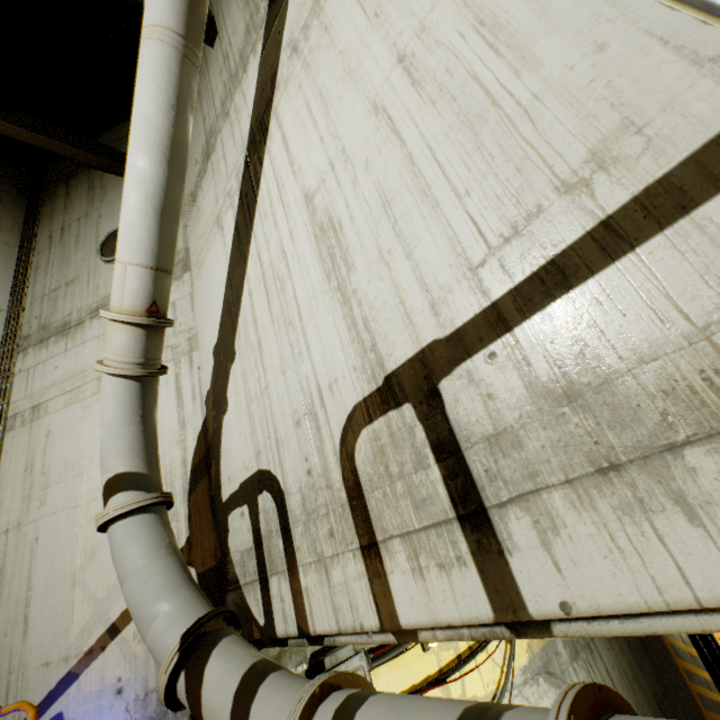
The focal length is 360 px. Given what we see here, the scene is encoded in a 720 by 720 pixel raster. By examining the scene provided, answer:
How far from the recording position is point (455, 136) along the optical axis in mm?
2086

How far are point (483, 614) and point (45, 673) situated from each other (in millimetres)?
5516

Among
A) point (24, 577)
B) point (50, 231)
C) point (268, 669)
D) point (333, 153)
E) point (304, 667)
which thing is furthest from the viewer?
point (50, 231)

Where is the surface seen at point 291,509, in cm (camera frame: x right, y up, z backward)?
(-58, -127, -307)

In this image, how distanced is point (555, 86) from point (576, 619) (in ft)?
7.75

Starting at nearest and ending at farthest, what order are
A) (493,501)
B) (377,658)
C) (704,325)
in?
(704,325) → (493,501) → (377,658)

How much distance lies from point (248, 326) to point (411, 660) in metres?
4.73

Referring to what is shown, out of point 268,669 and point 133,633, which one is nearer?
point 268,669

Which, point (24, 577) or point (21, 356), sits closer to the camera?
point (24, 577)

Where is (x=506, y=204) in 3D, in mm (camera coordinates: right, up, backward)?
(736, 781, -1804)

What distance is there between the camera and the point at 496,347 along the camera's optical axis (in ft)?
5.84

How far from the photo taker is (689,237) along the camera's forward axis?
1.27 metres

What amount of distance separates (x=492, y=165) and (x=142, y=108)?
3.26m

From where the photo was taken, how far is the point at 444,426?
6.46 ft

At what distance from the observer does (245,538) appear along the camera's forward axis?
12.1ft

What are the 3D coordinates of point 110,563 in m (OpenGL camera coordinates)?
(-3.11, -2.53, -4.49)

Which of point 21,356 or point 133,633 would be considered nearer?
point 133,633

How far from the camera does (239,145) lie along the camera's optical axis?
482 centimetres

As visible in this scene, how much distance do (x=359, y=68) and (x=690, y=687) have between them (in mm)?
13520

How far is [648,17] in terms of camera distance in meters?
1.41

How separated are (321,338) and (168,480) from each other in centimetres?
330

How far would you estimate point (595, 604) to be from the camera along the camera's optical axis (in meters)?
1.38

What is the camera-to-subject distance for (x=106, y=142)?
8.56 metres
